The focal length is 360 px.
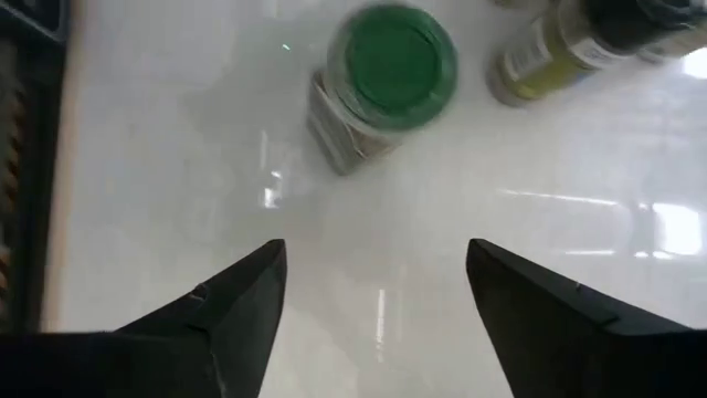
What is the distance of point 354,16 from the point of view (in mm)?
119

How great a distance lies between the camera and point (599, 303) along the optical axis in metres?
0.068

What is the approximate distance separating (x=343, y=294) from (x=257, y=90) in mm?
135

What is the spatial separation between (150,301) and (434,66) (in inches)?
7.68

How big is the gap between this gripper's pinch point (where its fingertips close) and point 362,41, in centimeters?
7.1

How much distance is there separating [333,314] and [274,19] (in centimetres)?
18.6

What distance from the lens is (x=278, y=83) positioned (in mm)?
222

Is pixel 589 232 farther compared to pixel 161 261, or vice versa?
pixel 589 232

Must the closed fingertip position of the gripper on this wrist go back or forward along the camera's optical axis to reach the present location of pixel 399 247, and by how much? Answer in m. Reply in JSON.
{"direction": "forward", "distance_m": 0.118}

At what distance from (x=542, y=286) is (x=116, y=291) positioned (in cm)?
21.8

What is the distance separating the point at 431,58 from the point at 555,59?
0.103 metres

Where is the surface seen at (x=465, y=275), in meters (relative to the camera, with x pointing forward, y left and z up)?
(0.232, -0.074, -0.050)

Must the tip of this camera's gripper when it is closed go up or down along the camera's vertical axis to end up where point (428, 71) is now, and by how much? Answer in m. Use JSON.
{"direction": "up", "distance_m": 0.061}

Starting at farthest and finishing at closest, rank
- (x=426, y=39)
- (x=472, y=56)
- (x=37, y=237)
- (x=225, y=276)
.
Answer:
1. (x=472, y=56)
2. (x=37, y=237)
3. (x=426, y=39)
4. (x=225, y=276)

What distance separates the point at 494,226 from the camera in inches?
9.32

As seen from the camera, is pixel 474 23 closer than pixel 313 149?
No

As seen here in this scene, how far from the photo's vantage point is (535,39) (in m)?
0.191

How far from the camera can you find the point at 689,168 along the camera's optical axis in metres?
0.261

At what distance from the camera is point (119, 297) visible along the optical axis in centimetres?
20.3

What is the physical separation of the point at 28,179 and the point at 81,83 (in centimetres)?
6.1

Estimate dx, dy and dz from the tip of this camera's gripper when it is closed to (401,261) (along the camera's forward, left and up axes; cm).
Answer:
(11.7, -2.1, -2.1)

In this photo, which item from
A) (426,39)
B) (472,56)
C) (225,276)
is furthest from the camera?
(472,56)

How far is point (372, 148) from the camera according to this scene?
0.138 metres

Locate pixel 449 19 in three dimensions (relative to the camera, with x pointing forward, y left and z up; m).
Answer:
(0.241, -0.066, 0.120)

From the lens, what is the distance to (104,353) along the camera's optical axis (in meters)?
0.036

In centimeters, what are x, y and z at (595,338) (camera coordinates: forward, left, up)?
(6.0, -4.1, -2.4)

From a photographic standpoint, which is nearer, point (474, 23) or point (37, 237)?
point (37, 237)
